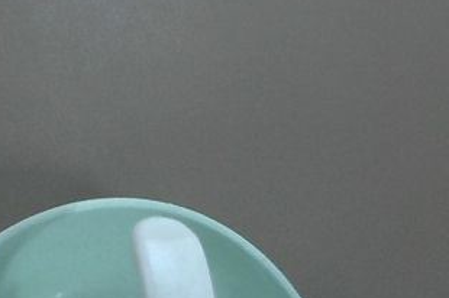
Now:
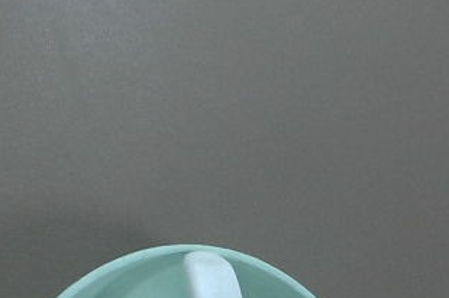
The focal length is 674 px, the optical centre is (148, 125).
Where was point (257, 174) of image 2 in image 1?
[224, 125]
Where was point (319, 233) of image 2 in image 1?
[290, 190]
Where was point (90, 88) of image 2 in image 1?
[42, 29]
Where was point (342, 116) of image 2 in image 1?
[323, 64]
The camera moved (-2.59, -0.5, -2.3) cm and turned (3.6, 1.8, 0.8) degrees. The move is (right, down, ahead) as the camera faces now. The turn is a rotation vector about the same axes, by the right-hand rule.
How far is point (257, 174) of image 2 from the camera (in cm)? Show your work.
In image 1: (224, 125)
Lens distortion: small
Without the rotation = (224, 125) rotated by (-3.6, -1.8, -0.8) degrees = (203, 166)
Parallax in x = 203 - 257 = -54 px
Pixels from centre = 203 - 148 = 55 px
Depth = (focal length * move right - pixels from centre * move ahead) / parallax = (674 * (-2.59) - 55 * (-2.3)) / (-54) = (-1745.66 - (-126.5)) / (-54) = -1619.16 / (-54) = 30.0 cm
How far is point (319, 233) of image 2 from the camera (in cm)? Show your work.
In image 1: (290, 190)
Lens distortion: small
Without the rotation = (290, 190) rotated by (-3.6, -1.8, -0.8) degrees = (270, 231)
Parallax in x = 270 - 319 = -49 px
Pixels from centre = 270 - 148 = 122 px
Depth = (focal length * move right - pixels from centre * move ahead) / parallax = (674 * (-2.59) - 122 * (-2.3)) / (-49) = (-1745.66 - (-280.6)) / (-49) = -1465.06 / (-49) = 29.9 cm
